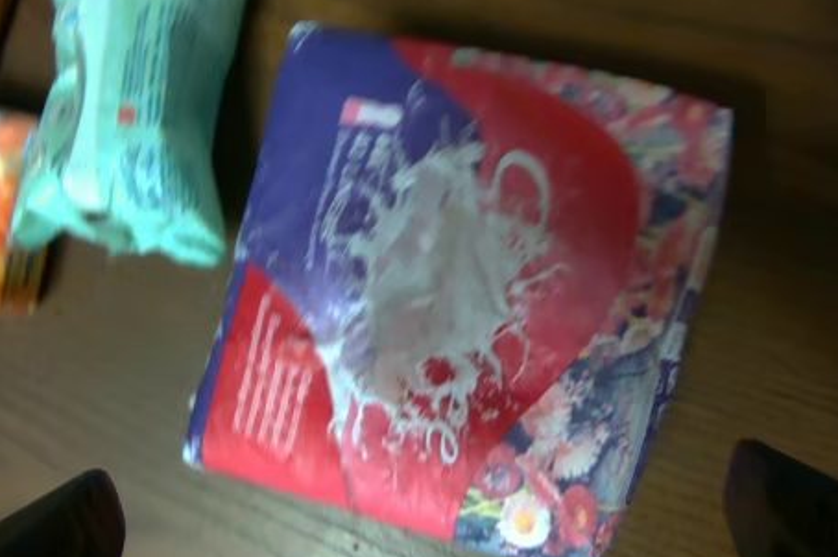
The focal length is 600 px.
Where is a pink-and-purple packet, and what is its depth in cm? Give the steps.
Pixel: (475, 246)
Opposite edges: (402, 524), (522, 58)
Size in pixels = √((522 - 402)² + (524 - 58)²) = 481 px
Physical size ≈ 12.4 cm
Depth = focal length · physical size / size in pixels = 600 · 12.4 / 481 = 15.5 cm
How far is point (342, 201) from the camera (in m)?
0.156
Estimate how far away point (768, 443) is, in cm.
18.6
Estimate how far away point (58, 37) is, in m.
0.208
